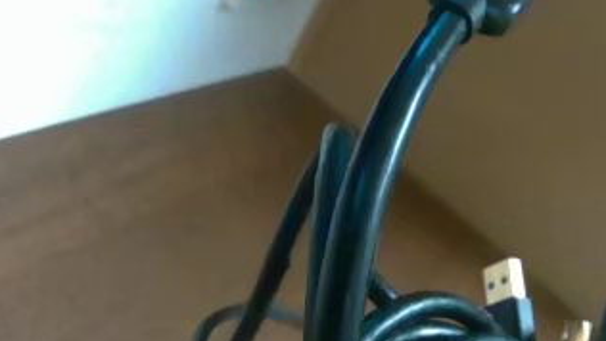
Q: Is the surface at (43, 175) more remote from the camera than the surface at (213, 29)? Return a boolean.
A: false
Q: distance from the surface at (374, 54) to the surface at (382, 159)?
A: 90.5 cm
Q: What distance separates the surface at (374, 54) from the camera?
A: 96.8 cm
Q: Which object has the greater depth, the surface at (185, 179) or the surface at (79, 0)?
A: the surface at (185, 179)
Q: Estimate depth: the surface at (382, 159).
A: 8.7 cm
